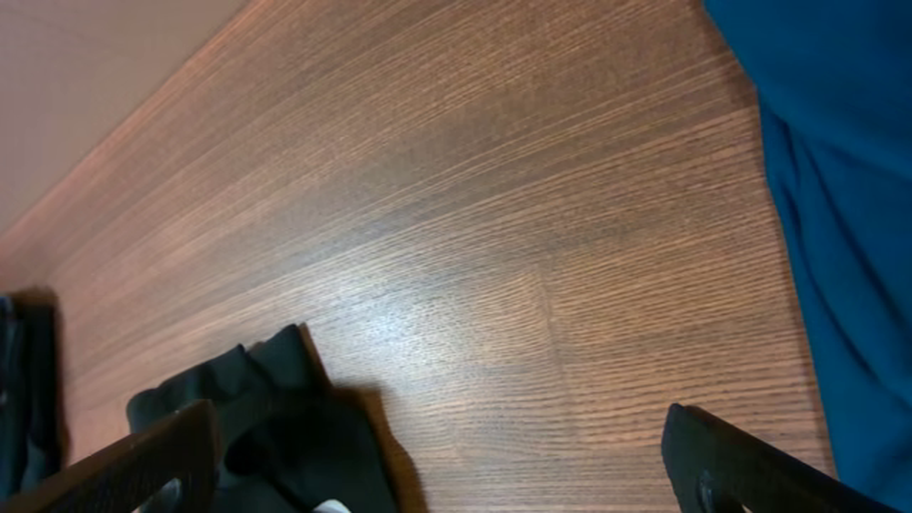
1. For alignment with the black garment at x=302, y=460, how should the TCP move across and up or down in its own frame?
In the end effector's frame, pointing the fingers straight at the black garment at x=302, y=460 calls for a shift of 96 mm left and 170 mm down.
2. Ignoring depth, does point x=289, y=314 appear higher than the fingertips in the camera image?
Yes.
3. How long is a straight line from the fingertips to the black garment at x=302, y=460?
The black garment at x=302, y=460 is 240 mm away.
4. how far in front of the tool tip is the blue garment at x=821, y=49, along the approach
Around 125 mm forward.
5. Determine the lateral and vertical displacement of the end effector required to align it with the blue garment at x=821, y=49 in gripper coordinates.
To center the blue garment at x=821, y=49 on the tool axis, the gripper moves 144 mm right and 70 mm up.
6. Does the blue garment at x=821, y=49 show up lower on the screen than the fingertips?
No.
